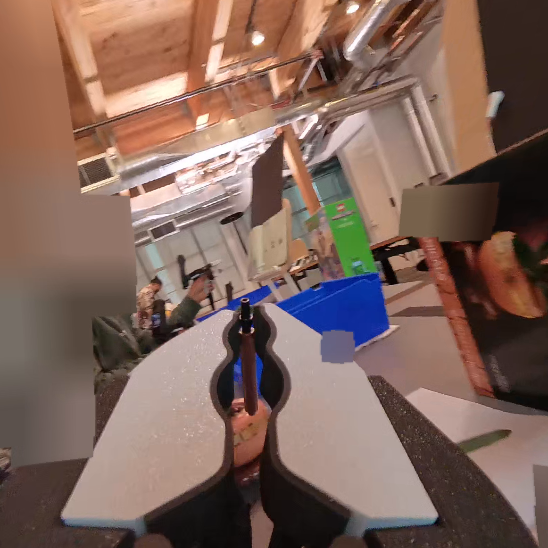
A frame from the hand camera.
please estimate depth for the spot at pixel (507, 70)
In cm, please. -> ~38.8 cm
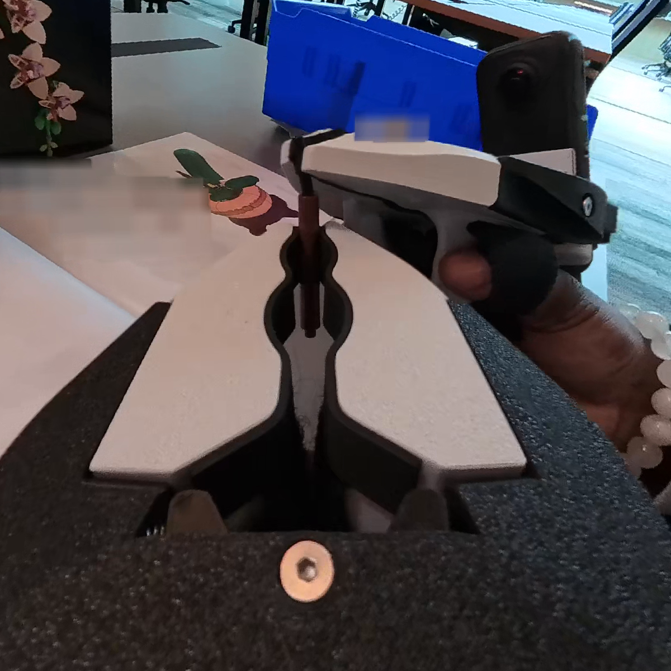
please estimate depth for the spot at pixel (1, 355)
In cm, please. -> ~18.1 cm
